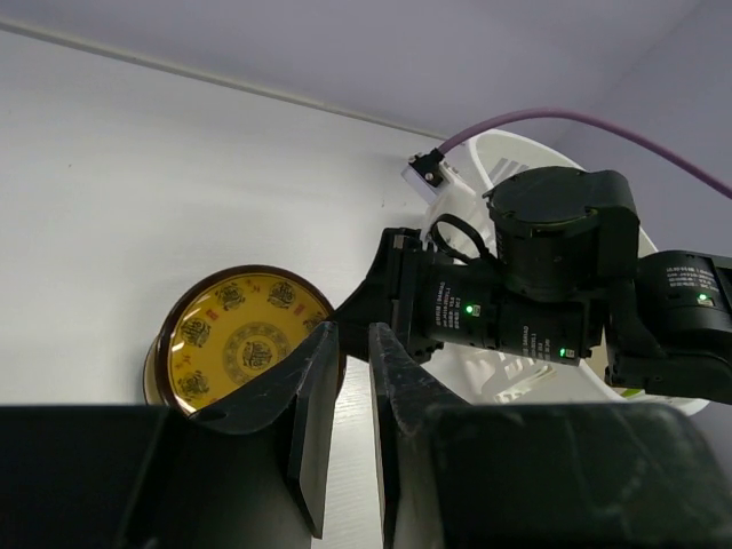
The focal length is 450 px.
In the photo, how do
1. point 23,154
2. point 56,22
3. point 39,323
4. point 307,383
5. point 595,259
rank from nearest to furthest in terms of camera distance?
1. point 307,383
2. point 595,259
3. point 39,323
4. point 23,154
5. point 56,22

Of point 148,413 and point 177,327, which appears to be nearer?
point 148,413

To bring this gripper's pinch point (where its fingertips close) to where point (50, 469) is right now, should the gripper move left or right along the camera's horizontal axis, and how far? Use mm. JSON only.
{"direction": "left", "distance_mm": 16}

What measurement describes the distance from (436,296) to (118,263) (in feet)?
1.010

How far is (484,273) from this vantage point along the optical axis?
0.286m

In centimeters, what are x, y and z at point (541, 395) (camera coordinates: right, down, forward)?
(17.8, 11.8, 46.0)

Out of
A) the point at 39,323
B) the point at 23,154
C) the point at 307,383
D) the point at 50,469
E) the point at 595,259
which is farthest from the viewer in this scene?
the point at 23,154

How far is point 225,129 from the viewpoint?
591mm

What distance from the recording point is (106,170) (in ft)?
1.537

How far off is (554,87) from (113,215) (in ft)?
2.643

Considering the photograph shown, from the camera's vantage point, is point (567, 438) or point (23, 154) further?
point (23, 154)

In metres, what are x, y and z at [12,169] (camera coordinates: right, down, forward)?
(-0.338, -0.105, 0.419)

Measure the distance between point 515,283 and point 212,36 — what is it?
586mm

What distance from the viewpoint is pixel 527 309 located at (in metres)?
0.266

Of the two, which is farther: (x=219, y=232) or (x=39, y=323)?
(x=219, y=232)

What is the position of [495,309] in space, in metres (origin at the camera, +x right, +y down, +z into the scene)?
(0.078, 0.017, 0.277)

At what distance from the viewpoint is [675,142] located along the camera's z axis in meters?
0.795

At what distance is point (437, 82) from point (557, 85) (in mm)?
256

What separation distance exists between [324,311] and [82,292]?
214 millimetres

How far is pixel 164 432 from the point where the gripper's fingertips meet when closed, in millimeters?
114

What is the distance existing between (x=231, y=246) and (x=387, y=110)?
456 mm

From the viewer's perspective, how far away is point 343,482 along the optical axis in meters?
0.407

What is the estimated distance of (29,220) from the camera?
0.401 meters

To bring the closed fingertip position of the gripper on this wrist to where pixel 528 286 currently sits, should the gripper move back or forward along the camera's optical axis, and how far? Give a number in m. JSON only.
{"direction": "forward", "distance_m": 0.097}

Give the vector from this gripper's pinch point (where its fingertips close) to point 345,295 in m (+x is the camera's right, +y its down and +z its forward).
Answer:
(-0.022, 0.001, 0.381)

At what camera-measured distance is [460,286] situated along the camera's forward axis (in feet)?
0.951

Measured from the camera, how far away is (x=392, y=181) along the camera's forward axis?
705 millimetres
